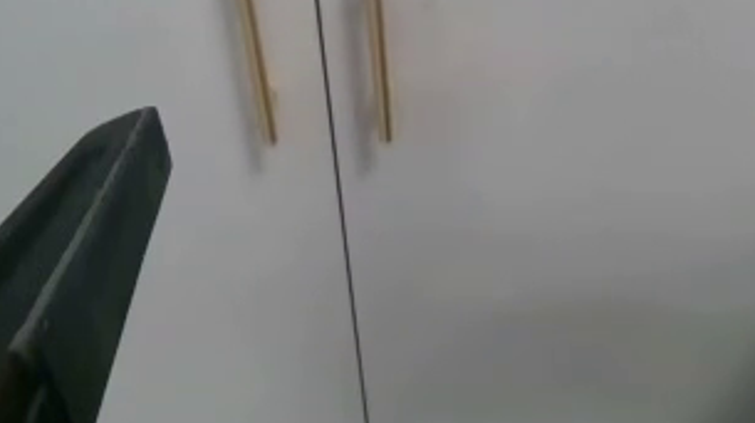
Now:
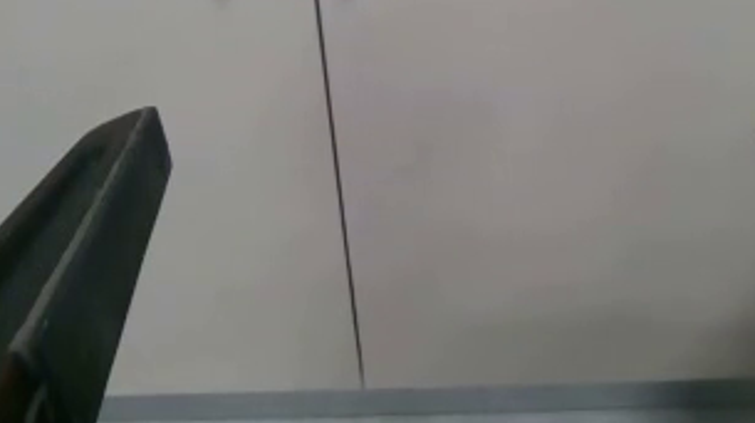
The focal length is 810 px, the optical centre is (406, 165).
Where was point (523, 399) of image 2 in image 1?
out of view
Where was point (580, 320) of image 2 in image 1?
[569, 419]
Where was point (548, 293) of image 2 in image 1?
[540, 398]
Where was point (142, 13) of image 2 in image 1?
[185, 186]
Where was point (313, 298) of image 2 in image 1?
[329, 403]
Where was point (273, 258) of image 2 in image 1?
[295, 372]
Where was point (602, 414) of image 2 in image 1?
out of view
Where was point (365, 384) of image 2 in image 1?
out of view
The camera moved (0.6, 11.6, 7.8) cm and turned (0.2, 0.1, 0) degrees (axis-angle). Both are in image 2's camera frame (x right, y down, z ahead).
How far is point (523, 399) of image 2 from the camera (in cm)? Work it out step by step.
Match in image 1: out of view, so can't triangulate
Estimated depth ≈ 87.5 cm
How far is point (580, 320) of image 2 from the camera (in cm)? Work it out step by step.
Match in image 1: (569, 419)
Lens distortion: small
With the camera's turn undone = (569, 419) rotated by (-0.2, -0.1, 0) degrees = (568, 422)
Shift in y = 422 - 320 = 102 px
Pixels from centre = 422 - 165 = 257 px
Depth = (focal length * move down - pixels from centre * move ahead) / shift = (810 * 11.6 - 257 * 7.8) / 102 = (9396 - 2004.6) / 102 = 7391.4 / 102 = 72.5 cm
